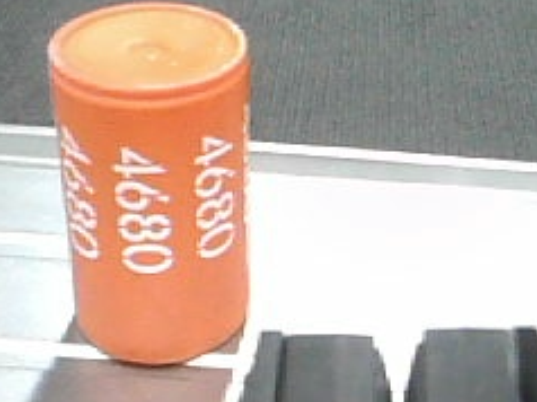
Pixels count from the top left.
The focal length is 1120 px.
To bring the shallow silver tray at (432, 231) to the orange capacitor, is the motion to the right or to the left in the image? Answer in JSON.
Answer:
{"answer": "left"}
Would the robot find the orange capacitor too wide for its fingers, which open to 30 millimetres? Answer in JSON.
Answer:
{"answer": true}
